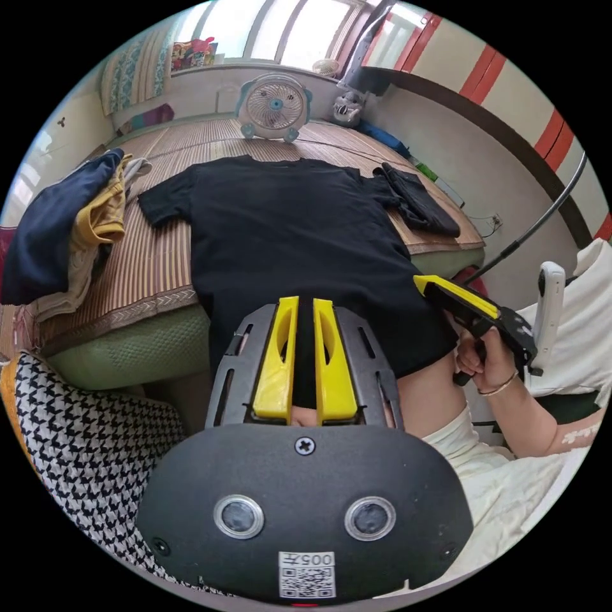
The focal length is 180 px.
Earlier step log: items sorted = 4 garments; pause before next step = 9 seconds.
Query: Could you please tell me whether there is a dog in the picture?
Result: No, there isn't.
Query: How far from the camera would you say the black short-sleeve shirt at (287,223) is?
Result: Depth: 37.0 cm.
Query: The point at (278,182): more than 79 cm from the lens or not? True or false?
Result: false
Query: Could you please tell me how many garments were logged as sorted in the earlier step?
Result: 4 garments
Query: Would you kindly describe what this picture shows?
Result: A fisheye view shows a black T-shirt laid out on a striped mat on a bed, with piles of clothes on either side, a fan behind, and yellow-tipped grippers in front.
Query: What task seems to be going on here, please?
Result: Someone seems to be folding clothes on a bed using hand-held grippers.
